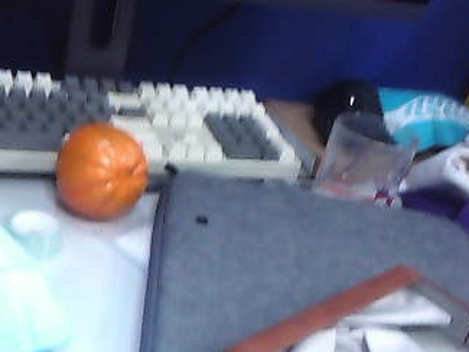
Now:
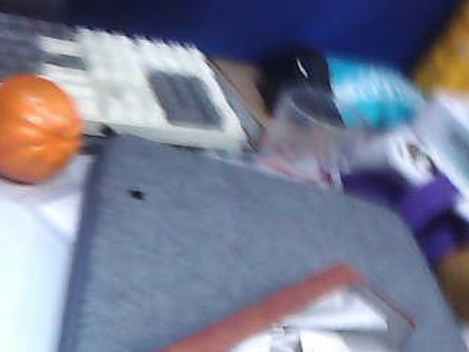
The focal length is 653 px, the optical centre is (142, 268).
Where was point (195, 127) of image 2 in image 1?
[252, 160]
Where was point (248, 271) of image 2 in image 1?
[312, 281]
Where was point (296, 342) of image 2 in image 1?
[361, 338]
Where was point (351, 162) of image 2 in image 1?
[407, 180]
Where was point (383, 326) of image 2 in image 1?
[445, 320]
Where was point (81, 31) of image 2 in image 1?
[142, 85]
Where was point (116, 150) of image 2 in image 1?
[180, 184]
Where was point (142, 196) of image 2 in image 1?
[207, 222]
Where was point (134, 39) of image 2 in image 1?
[191, 87]
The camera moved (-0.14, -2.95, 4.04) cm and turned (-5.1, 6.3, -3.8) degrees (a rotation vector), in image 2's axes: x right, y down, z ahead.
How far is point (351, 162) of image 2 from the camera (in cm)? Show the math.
In image 1: (407, 180)
Lens distortion: small
With the camera's turn undone = (407, 180) rotated by (5.1, -6.3, 3.8) degrees = (337, 140)
Parallax in y = 140 - 162 = -22 px
Pixels from centre = 140 - 268 = -128 px
Depth = (focal length · move down - pixels from centre · move ahead) / parallax = (653 · (-2.95) - (-128) · 4.04) / (-22) = (-1926.35 - (-517.12)) / (-22) = -1409.23 / (-22) = 64.1 cm
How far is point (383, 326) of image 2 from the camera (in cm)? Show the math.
In image 1: (445, 320)
Lens distortion: small
With the camera's turn undone = (445, 320) rotated by (5.1, -6.3, 3.8) degrees = (359, 277)
Parallax in y = 277 - 326 = -49 px
Pixels from centre = 277 - 268 = 9 px
Depth = (focal length · move down - pixels from centre · move ahead) / parallax = (653 · (-2.95) - 9 · 4.04) / (-49) = (-1926.35 - 36.36) / (-49) = -1962.71 / (-49) = 40.1 cm
